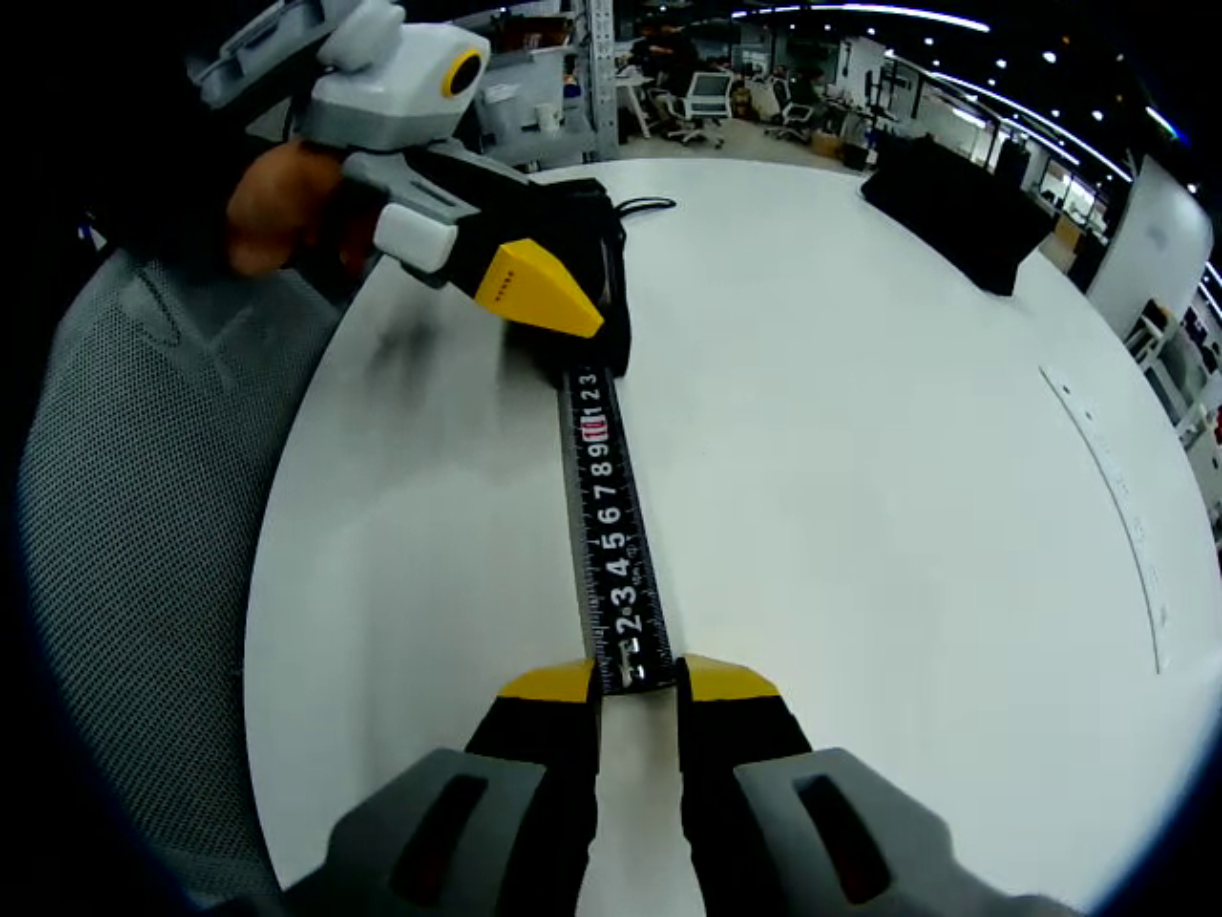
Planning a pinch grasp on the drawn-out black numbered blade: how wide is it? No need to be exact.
23 mm.
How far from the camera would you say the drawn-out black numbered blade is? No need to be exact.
121 mm.
